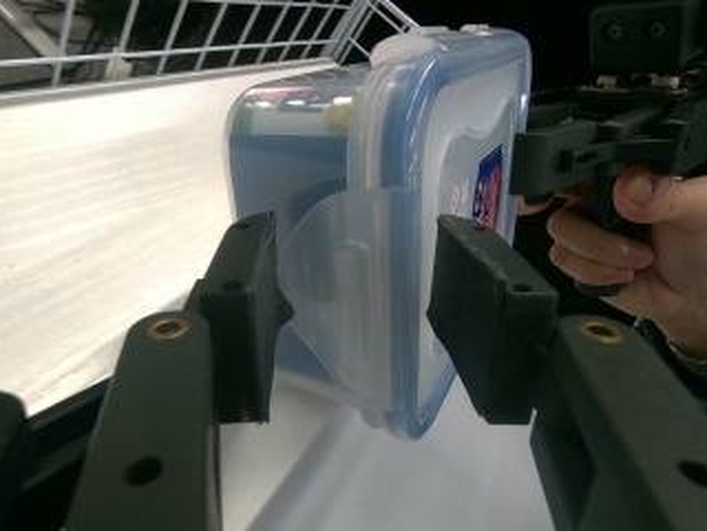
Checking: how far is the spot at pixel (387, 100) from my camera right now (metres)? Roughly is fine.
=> Approximately 0.11 m.
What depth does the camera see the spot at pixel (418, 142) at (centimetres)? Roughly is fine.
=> 11 cm.
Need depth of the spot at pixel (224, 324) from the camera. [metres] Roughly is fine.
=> It's about 0.08 m away.
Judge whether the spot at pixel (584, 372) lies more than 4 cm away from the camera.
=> Yes.
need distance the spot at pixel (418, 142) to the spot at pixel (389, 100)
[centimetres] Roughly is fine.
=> About 1 cm.
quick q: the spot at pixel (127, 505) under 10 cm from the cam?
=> Yes.
